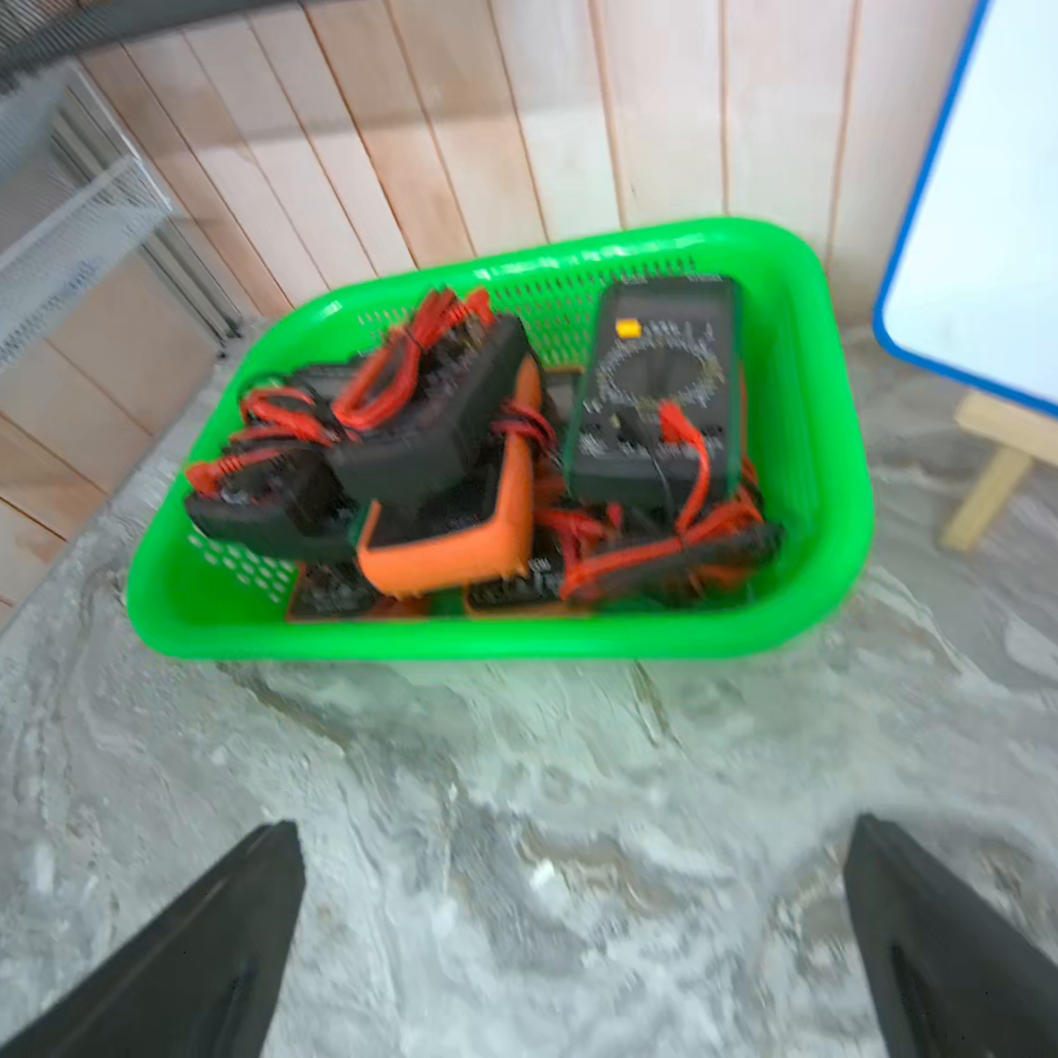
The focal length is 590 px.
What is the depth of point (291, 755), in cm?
35.7
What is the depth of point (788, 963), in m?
0.245
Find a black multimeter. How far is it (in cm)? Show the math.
Position in the image: (662, 354)
Edges: (578, 392), (741, 392)
Size in pixels = 741 - 578 = 163 px
Actual size ≈ 8.0 cm
Distance from the camera = focal length * actual size / size in pixels = 590 * 8.0 / 163 = 29.0 cm
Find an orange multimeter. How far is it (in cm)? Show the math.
Position in the image: (457, 541)
Edges: (360, 535), (533, 500)
Size in pixels = sqrt((533 - 360)^2 + (535 - 500)^2) = 177 px
Actual size ≈ 8.3 cm
Distance from the camera = focal length * actual size / size in pixels = 590 * 8.3 / 177 = 27.7 cm
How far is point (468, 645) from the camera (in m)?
0.259
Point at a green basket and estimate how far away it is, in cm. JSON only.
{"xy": [210, 597], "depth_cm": 32.9}
